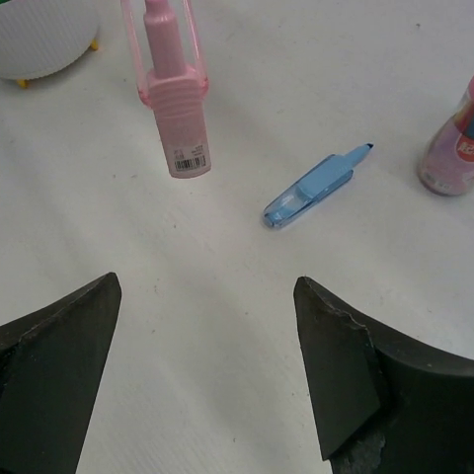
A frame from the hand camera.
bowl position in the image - (20, 39)
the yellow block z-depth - Not in frame.
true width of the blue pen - 0.026 m.
